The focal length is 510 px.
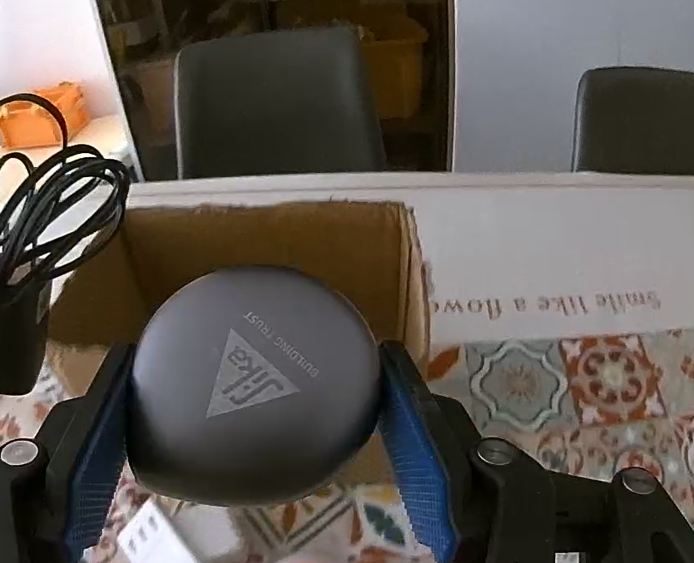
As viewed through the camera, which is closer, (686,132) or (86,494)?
(86,494)

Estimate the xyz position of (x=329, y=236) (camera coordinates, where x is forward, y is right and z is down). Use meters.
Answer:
(0.380, -0.013, -0.033)

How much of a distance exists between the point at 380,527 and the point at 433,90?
1140mm

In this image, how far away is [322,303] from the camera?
0.353 feet

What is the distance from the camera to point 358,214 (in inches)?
14.45

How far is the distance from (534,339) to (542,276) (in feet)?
0.30

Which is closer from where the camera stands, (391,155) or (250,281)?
(250,281)

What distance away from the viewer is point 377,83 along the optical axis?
1.23 meters

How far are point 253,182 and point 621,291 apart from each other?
493 mm

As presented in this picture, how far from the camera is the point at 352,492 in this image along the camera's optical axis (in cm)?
36.3

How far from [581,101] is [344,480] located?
59.5 cm

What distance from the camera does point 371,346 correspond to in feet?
0.35

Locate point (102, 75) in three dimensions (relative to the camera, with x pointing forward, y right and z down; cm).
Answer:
(148.8, -81.2, -69.4)

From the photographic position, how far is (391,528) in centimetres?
34.0

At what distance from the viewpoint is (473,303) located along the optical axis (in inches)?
19.87

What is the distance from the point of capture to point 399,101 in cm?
126.6

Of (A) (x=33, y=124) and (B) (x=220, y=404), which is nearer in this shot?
(B) (x=220, y=404)

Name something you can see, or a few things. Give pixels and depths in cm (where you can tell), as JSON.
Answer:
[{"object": "white table", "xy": [624, 234], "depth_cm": 57.3}, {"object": "tile-patterned mat", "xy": [666, 400], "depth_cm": 39.6}, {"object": "open corrugated cardboard box", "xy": [404, 283]}]
